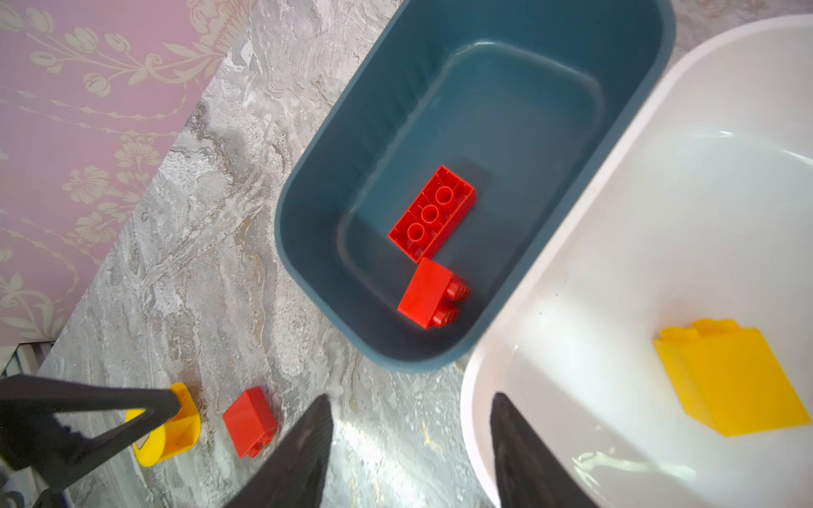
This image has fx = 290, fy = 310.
Operator: Suppose the yellow lego at (724, 369) gets packed so it sits right over the red lego at (444, 202). In the photo, does the yellow lego at (724, 369) move left or right?
Robot: left
Operator: A gripper starting at the camera moves straight at a fixed speed. Which of the red lego at (444, 202) or the yellow lego at (724, 369) takes less time to reach?
Robot: the yellow lego
Operator: With x increasing to the right across the image, is the x-coordinate of the red lego at (444, 202) greater than that of the yellow lego at (724, 369)?
Robot: no
Operator: Which fits the blank to make this false, farther from or closer to: 'the yellow lego at (724, 369) is ___ the camera than the red lego at (444, 202)'?
Robot: farther from
